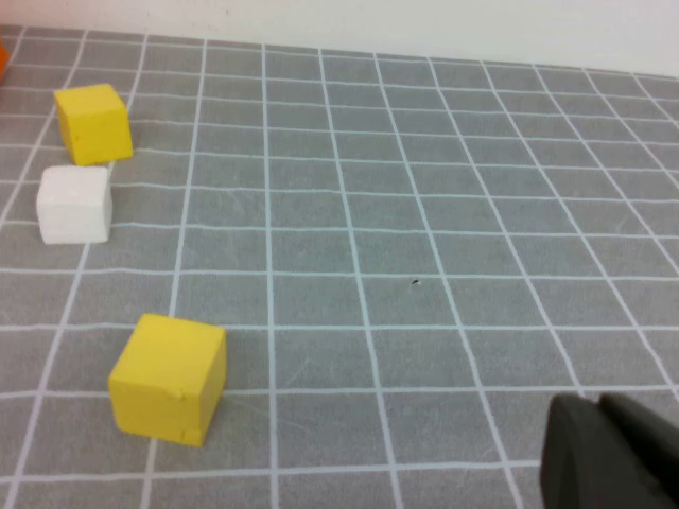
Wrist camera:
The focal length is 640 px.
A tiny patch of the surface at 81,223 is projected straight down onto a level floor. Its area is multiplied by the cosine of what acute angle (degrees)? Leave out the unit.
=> 86
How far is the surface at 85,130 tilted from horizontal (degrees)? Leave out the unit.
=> 88
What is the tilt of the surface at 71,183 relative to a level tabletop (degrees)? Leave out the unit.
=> 3
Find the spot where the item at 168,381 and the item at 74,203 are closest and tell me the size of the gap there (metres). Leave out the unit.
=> 0.093
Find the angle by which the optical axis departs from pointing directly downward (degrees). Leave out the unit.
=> 49
